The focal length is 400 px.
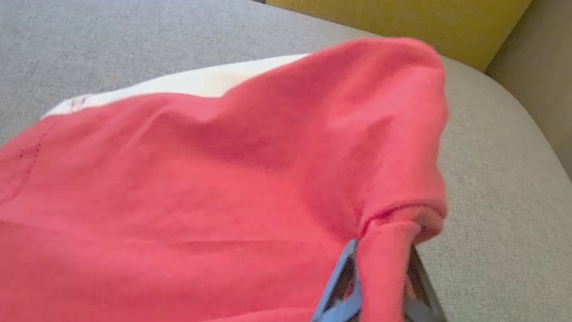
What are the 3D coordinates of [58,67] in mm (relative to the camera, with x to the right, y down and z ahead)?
(-135, -55, 280)

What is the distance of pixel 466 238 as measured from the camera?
0.242m

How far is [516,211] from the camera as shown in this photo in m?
0.273

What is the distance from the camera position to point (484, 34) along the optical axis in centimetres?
46.8

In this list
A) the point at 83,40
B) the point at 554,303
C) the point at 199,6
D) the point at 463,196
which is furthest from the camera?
the point at 199,6

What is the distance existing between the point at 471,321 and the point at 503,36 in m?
0.400

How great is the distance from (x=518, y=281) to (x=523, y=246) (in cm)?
3.5

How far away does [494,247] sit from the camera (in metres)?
0.242

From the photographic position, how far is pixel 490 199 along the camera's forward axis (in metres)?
0.277

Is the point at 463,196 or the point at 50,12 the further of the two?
the point at 50,12

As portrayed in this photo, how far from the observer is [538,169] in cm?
32.9

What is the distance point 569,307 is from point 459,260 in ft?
0.276

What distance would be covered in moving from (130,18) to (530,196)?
0.343m

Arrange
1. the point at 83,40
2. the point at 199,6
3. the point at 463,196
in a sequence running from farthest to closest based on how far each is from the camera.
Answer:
the point at 199,6 → the point at 83,40 → the point at 463,196

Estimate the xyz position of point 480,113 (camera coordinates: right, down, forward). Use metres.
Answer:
(0.193, -0.050, 0.376)

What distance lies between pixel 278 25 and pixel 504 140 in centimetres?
23.7

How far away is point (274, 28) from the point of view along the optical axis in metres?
0.384

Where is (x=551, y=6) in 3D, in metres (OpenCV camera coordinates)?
(0.337, -0.202, 0.475)

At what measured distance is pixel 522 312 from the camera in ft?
0.685

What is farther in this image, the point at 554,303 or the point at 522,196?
the point at 522,196

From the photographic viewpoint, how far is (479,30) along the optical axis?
0.466 m

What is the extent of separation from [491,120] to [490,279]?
0.676 feet

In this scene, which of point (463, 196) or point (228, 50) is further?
point (228, 50)
